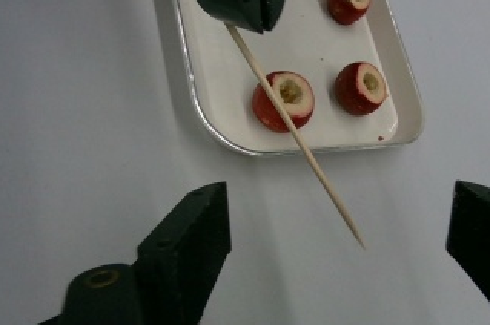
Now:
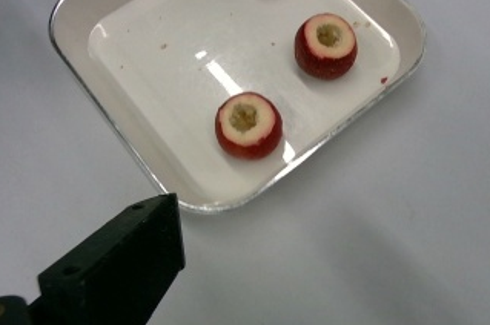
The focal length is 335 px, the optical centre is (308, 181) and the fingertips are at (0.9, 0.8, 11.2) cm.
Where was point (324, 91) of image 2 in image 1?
[341, 118]
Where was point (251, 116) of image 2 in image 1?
[290, 96]
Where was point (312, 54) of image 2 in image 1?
[355, 86]
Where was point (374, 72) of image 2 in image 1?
[377, 128]
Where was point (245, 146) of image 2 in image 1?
[281, 112]
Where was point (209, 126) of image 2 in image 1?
[248, 81]
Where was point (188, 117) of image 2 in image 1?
[232, 61]
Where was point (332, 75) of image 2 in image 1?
[354, 110]
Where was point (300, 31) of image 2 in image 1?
[353, 65]
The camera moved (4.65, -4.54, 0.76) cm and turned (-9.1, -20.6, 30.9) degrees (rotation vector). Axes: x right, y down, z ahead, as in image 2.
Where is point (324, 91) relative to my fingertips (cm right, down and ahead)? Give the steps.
Match in image 1: (341, 118)
Lens distortion: small
Corrected for the turn = (341, 118) rotated by (9.1, 20.6, -30.9) degrees = (412, 11)
Shift in x = 412 - 324 = 88 px
Pixels from centre = 412 - 308 = 104 px
Depth = (focal length × move right - pixels from centre × move ahead) / shift = (335 × 4.65 - 104 × 0.76) / 88 = (1557.75 - 79.04) / 88 = 1478.71 / 88 = 16.8 cm
Right of the camera = (x - centre x) × depth / focal length = (324 - 308) × 16.8 / 335 = 0.8 cm
Down from the camera = (y - centre y) × depth / focal length = (91 - 181) × 16.8 / 335 = -4.5 cm
Offset = (right, down, depth) - fingertips = (0.8, -4.5, 16.8) - (0.9, 0.8, 11.2) = (-0.1, -5.3, 5.6) cm
Is that point where the fingertips would close? no
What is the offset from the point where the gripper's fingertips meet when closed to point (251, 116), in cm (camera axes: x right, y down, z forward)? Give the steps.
Match in image 1: (290, 96)
Lens distortion: small
Corrected for the turn = (290, 96) rotated by (9.1, 20.6, -30.9) degrees = (349, 26)
Shift in x = 349 - 251 = 98 px
Pixels from centre = 349 - 308 = 41 px
Depth = (focal length × move right - pixels from centre × move ahead) / shift = (335 × 4.65 - 41 × 0.76) / 98 = (1557.75 - 31.16) / 98 = 1526.59 / 98 = 15.6 cm
Right of the camera = (x - centre x) × depth / focal length = (251 - 308) × 15.6 / 335 = -2.7 cm
Down from the camera = (y - centre y) × depth / focal length = (116 - 181) × 15.6 / 335 = -3.0 cm
Offset = (right, down, depth) - fingertips = (-2.7, -3.0, 15.6) - (0.9, 0.8, 11.2) = (-3.6, -3.8, 4.4) cm
Is that point where the fingertips would close? no
